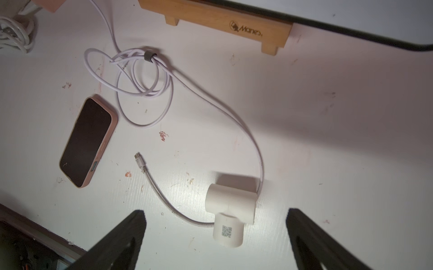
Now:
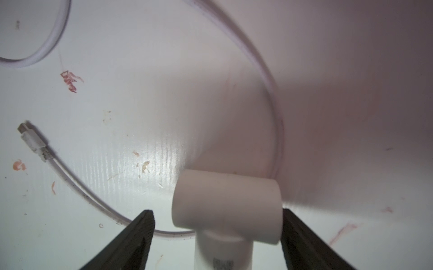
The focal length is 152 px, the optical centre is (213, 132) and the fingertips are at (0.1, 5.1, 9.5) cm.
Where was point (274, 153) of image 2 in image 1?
[258, 180]
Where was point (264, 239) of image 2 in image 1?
[248, 222]
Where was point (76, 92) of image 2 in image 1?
[164, 141]
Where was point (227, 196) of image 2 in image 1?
[231, 196]
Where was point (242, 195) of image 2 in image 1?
[238, 197]
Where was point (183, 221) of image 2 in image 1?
[210, 206]
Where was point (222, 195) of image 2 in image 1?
[229, 196]
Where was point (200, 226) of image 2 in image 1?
[217, 210]
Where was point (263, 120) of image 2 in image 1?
[252, 162]
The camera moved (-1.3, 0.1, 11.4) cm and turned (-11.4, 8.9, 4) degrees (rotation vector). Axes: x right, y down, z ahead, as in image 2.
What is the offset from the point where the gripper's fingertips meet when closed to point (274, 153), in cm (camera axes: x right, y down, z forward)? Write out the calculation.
Match in image 1: (258, 180)
Lens distortion: small
Without the rotation = (258, 180) rotated by (11.4, -8.9, -4) degrees = (234, 145)
Parallax in x = 234 - 274 = -40 px
Pixels from centre = 234 - 213 = 21 px
Depth = (focal length * move right - pixels from centre * move ahead) / parallax = (152 * (-1.3) - 21 * 11.4) / (-40) = (-197.6 - 239.4) / (-40) = -437 / (-40) = 10.9 cm
Right of the camera = (x - centre x) * depth / focal length = (274 - 213) * 10.9 / 152 = 4.4 cm
Down from the camera = (y - centre y) * depth / focal length = (153 - 132) * 10.9 / 152 = 1.5 cm
From the fingertips = (right, down, depth) - fingertips = (4.4, 1.5, 10.9) - (0.1, 5.1, 9.5) = (4.3, -3.6, 1.4) cm
Between the fingers? no
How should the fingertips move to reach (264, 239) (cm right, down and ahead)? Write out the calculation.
Match in image 1: (248, 222)
Lens distortion: small, but non-square pixels can throw off triangulation
Depth ~ 8.3 cm
Right of the camera ~ 2.8 cm
Down from the camera ~ 5.5 cm
From the fingertips = (right, down, depth) - fingertips = (2.8, 5.5, 8.3) - (0.1, 5.1, 9.5) = (2.7, 0.4, -1.2) cm
Between the fingers? maybe
